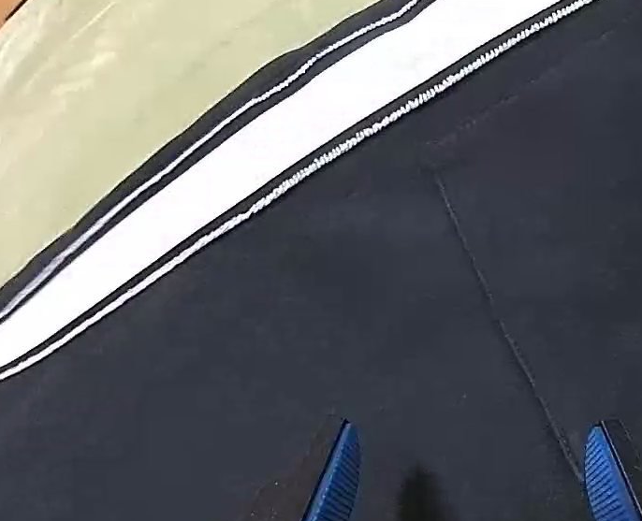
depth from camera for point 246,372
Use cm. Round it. 22 cm
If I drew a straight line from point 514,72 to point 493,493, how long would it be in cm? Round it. 15 cm
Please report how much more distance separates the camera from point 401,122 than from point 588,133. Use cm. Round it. 4 cm
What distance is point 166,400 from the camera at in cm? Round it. 24 cm
